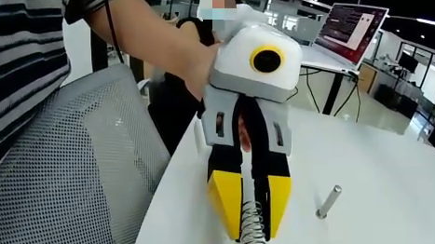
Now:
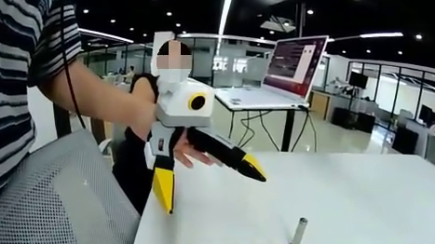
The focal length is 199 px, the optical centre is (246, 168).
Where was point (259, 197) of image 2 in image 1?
[295, 157]
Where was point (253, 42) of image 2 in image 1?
[306, 2]
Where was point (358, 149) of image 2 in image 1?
[395, 131]
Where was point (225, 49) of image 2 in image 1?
[276, 5]
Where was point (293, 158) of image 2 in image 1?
[335, 124]
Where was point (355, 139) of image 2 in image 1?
[394, 120]
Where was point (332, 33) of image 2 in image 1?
[390, 8]
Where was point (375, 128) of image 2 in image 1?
[416, 116]
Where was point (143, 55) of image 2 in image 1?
[190, 2]
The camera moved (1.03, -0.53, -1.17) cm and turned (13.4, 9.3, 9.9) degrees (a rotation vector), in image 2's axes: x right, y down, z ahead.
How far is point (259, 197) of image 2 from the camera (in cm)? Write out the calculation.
Same point in image 1: (295, 157)
Lens distortion: small
With the camera's turn undone = (295, 157) rotated by (-13.4, -9.3, -9.9) degrees = (264, 198)
Shift in x = 264 − 259 = 5 px, too small to triangulate
Depth ≈ 40.5 cm
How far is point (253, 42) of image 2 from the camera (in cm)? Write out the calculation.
Same point in image 1: (306, 2)
Lens distortion: too large to triangulate
Depth ≈ 481.6 cm
